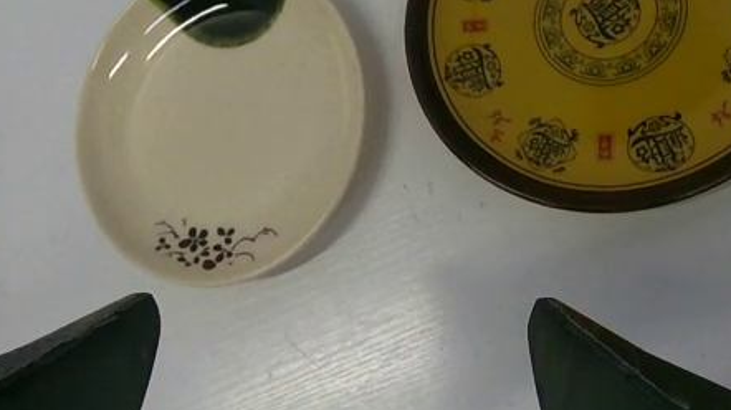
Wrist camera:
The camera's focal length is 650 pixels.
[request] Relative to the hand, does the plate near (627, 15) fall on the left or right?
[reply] right
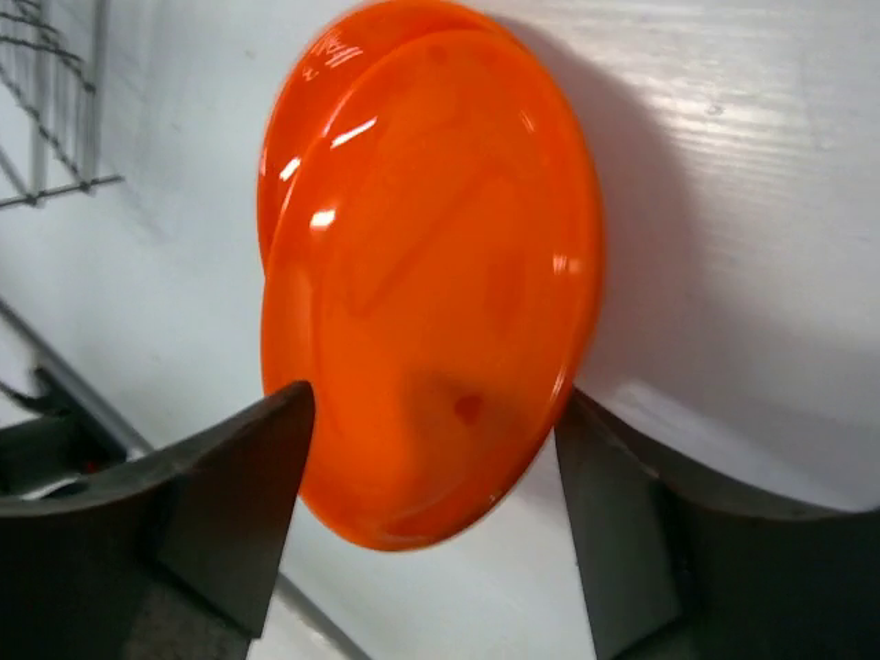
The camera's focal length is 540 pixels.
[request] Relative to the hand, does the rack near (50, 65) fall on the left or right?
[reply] left
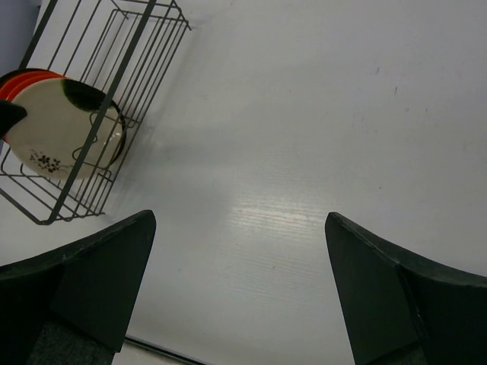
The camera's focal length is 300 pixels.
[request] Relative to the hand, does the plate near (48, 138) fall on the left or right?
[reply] left
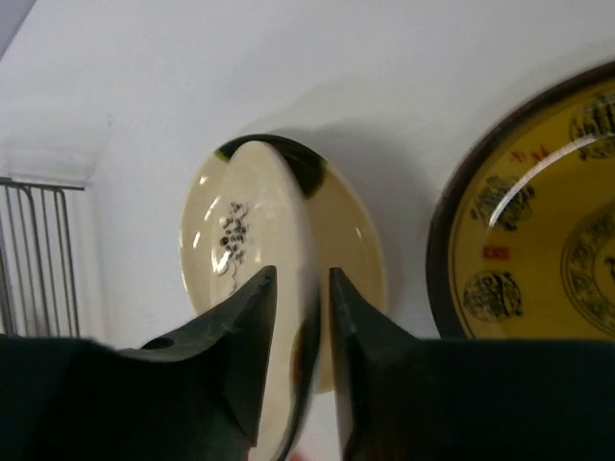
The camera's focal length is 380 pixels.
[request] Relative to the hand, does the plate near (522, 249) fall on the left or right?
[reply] right
